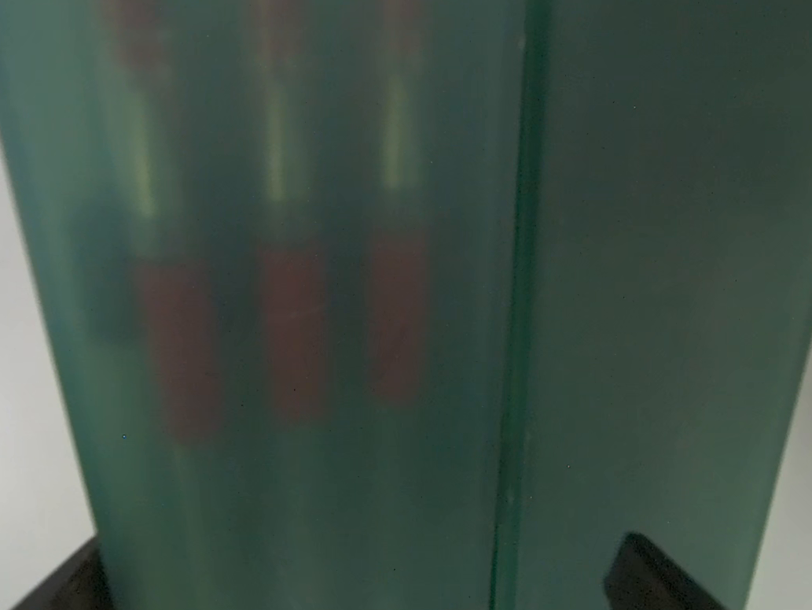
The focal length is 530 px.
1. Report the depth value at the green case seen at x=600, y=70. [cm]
Around 7.4 centimeters.
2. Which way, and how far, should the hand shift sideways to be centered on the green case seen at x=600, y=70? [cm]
3.2 centimeters right.
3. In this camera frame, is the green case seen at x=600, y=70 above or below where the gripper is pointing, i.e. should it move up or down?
Up.
